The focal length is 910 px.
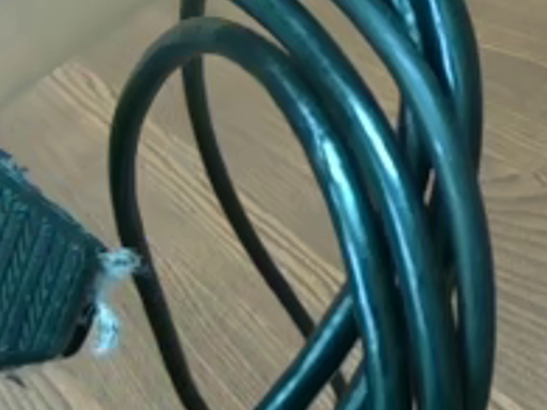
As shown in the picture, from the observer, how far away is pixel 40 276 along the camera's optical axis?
108mm

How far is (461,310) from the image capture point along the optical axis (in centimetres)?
9.9

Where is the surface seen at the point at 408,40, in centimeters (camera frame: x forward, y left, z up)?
(10.1, -1.5, 1.8)

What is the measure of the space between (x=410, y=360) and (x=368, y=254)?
13 mm

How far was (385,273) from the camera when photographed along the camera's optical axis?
100 millimetres

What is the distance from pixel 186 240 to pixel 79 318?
554 millimetres

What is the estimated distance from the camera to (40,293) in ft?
0.355

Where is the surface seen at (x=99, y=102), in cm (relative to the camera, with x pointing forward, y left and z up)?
(85.4, 15.0, 9.1)

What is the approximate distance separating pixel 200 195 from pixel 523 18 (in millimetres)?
278

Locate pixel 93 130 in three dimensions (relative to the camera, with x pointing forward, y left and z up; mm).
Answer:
(826, 150, 64)

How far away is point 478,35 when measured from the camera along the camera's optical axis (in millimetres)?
687

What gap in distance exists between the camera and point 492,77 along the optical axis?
2.114 ft

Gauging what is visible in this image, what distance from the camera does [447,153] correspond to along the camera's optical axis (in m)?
0.098

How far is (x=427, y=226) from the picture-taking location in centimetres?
9.8

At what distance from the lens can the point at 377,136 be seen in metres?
0.099
